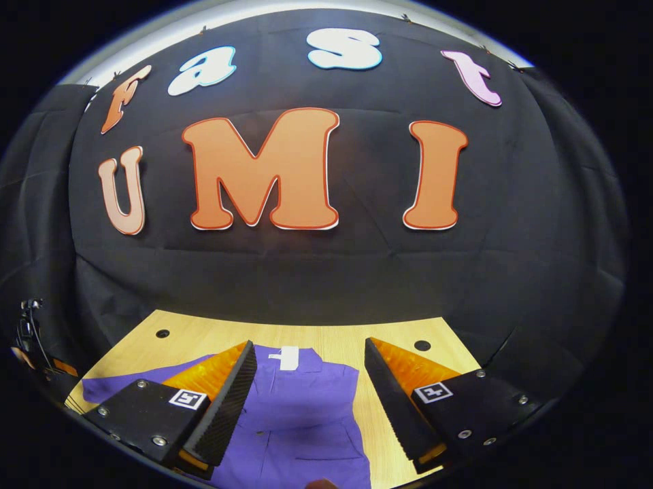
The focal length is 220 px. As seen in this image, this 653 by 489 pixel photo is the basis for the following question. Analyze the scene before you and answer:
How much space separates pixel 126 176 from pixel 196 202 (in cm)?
29.4

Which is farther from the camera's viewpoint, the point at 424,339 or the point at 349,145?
the point at 424,339

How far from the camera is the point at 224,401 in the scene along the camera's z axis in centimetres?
6.8

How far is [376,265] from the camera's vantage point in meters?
0.557

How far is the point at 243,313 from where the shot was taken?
2.049 ft

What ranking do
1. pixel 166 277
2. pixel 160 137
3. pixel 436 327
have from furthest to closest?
1. pixel 436 327
2. pixel 166 277
3. pixel 160 137

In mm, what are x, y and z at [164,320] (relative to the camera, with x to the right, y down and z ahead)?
(-590, 318, 595)

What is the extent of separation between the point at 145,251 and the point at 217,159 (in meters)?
0.412

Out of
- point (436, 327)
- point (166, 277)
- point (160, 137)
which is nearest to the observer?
point (160, 137)

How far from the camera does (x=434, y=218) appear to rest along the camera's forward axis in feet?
1.642

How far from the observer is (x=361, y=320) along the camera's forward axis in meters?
0.652

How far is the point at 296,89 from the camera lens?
1.213 feet

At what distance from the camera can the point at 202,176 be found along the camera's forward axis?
1.424 ft

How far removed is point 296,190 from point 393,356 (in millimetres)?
421

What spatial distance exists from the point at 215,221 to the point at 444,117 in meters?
0.645

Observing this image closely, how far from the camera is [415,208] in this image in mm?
490

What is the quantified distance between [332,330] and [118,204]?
2.777 feet

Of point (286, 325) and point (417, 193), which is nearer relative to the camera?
point (417, 193)

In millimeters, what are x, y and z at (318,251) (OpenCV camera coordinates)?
(-19, 20, 531)

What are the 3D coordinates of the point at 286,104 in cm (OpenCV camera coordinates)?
(-7.8, -35.4, 38.3)

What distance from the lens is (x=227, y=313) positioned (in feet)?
2.046

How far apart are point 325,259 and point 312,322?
0.260 meters

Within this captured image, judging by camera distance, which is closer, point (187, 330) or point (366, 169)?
point (366, 169)
